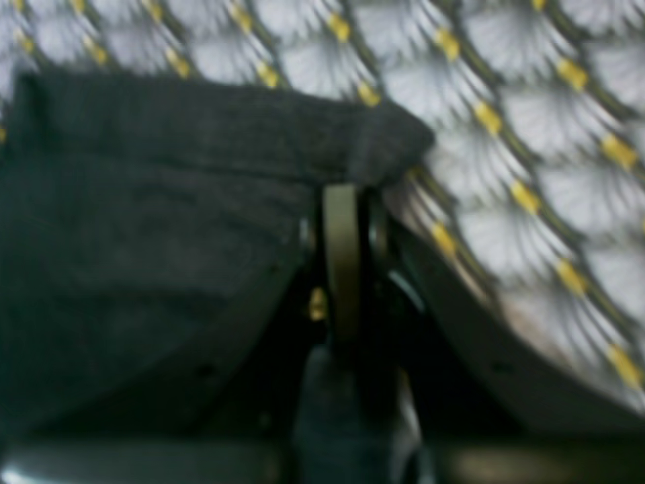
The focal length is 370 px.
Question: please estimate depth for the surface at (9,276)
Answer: approx. 0.149m

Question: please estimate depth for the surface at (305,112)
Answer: approx. 0.121m

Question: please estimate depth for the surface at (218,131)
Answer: approx. 0.129m

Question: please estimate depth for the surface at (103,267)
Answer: approx. 0.138m

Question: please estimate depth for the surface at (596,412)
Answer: approx. 0.046m

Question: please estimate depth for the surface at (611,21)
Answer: approx. 0.103m

